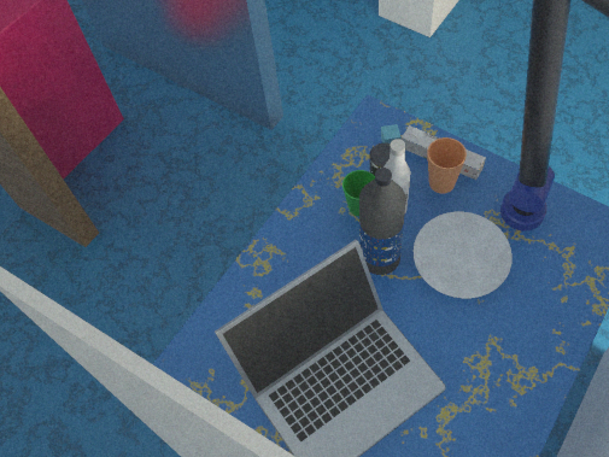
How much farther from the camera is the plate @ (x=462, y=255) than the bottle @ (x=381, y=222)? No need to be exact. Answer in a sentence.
Taking the bottle @ (x=381, y=222) as the reference, the plate @ (x=462, y=255) is farther away by 0.2 m.

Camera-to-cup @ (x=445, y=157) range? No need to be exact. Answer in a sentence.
From the lens, the cup @ (x=445, y=157) is about 1.5 m away.

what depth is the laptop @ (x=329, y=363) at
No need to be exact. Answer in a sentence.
The laptop @ (x=329, y=363) lies at roughly 1.3 m from the camera.

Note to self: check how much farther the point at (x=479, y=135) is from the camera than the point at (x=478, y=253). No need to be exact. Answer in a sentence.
Seen from the camera, the point at (x=479, y=135) lies further off than the point at (x=478, y=253) by about 1.0 m.

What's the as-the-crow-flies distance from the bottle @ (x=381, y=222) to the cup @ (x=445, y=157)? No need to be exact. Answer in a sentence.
Between the bottle @ (x=381, y=222) and the cup @ (x=445, y=157), the distance is 0.4 m.

